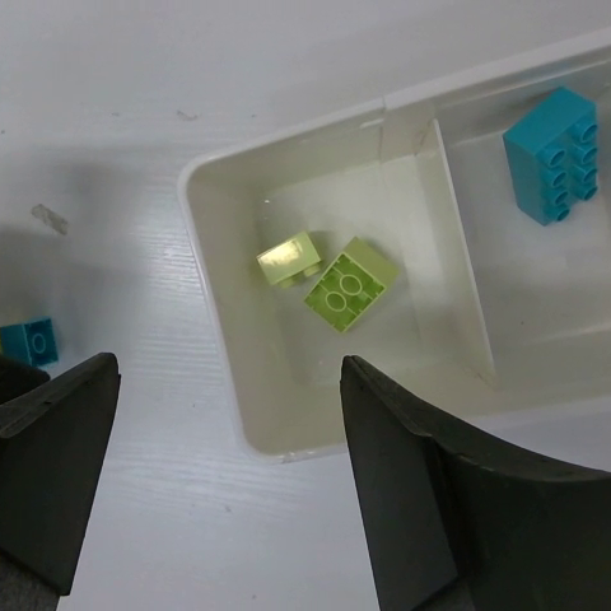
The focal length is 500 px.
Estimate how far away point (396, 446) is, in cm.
9.4
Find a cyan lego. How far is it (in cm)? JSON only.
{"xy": [550, 145], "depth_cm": 21.5}
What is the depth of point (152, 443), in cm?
33.8
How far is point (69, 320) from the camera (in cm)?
34.3
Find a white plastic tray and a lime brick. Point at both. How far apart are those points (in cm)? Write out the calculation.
White plastic tray: at (508, 315), depth ~ 28.4 cm
Lime brick: at (360, 274), depth ~ 27.2 cm
Offset across the image ~ 9.1 cm
Depth offset = 28.4 - 27.2 = 1.2 cm
Distance = sqrt(offset across the image**2 + depth offset**2) = sqrt(9.1**2 + 1.2**2) = 9.2 cm
